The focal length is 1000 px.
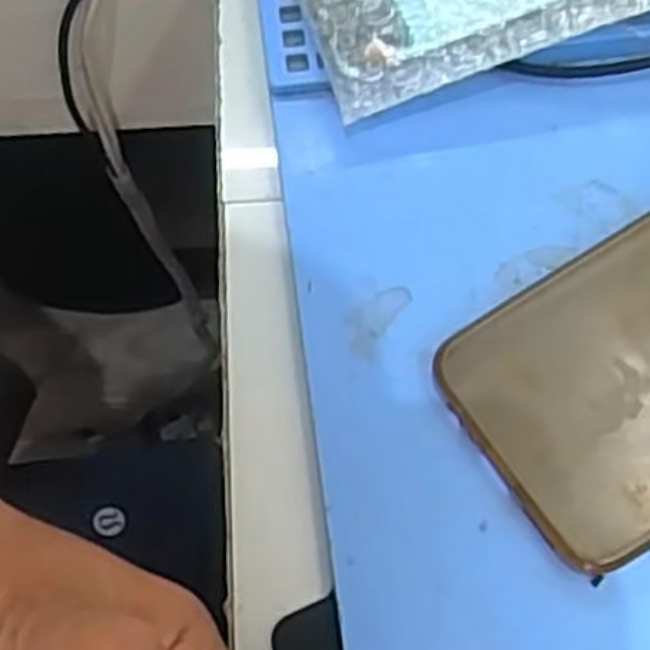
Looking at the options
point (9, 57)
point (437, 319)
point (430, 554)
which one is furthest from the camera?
point (9, 57)

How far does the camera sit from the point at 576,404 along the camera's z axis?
0.296 metres

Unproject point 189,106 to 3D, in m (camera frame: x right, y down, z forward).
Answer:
(-0.064, -0.102, 0.466)

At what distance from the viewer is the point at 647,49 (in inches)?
13.32

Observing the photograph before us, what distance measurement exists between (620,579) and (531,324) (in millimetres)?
76

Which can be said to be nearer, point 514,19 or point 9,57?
point 514,19

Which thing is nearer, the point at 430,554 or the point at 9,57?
the point at 430,554

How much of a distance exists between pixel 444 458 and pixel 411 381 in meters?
0.025

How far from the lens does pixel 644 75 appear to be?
33.8 cm

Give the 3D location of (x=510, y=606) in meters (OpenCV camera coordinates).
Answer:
(0.050, 0.076, 0.275)

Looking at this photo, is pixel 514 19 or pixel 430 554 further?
pixel 514 19

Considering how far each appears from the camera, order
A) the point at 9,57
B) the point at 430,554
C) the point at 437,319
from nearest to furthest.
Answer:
1. the point at 430,554
2. the point at 437,319
3. the point at 9,57

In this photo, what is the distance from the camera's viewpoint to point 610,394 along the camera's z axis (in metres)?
0.297

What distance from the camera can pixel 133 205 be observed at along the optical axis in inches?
21.06

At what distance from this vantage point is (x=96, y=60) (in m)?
0.415

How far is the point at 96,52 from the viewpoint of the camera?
410mm

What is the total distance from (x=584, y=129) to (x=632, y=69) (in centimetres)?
2.6

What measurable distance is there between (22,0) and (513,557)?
0.284 m

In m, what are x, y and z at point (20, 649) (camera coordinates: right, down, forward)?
(-0.071, 0.075, 0.225)

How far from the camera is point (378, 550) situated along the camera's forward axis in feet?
0.913

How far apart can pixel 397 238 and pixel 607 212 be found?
6.7 centimetres

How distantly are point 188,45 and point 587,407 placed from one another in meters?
0.239

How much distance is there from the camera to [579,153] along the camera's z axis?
333mm
